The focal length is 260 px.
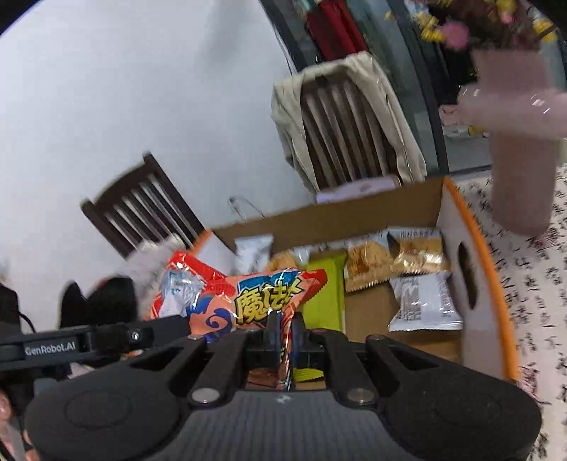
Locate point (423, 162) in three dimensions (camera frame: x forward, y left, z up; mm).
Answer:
(978, -603, 407)

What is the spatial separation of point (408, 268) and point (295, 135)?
92.0 cm

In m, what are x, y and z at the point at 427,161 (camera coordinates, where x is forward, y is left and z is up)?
(1.593, -1.017, 0.670)

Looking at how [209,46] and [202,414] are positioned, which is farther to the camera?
[209,46]

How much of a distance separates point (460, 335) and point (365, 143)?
3.157 feet

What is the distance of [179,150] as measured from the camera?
1141 mm

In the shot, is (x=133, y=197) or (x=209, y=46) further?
(x=209, y=46)

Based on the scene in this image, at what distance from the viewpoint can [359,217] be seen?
294 millimetres

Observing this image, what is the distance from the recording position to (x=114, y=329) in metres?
0.123

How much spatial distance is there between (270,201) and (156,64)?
1.157 meters

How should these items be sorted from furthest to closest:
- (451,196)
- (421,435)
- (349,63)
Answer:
(349,63) → (451,196) → (421,435)

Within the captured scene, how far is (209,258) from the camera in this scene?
0.361m

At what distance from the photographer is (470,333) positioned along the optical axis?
6.19 inches

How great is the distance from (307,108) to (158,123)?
0.691 metres

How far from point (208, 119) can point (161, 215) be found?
2.561 feet

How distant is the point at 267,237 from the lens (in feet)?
1.163

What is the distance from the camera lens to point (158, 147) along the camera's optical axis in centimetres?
102.1

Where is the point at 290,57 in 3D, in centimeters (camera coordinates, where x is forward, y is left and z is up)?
(123.1, -3.5, 116.6)

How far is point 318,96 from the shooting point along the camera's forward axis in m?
0.913

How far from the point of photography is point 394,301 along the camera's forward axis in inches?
9.15

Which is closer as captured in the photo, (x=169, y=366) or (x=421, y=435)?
(x=421, y=435)

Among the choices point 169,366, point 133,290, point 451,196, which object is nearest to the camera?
point 169,366

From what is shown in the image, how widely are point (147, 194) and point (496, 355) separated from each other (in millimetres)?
1087
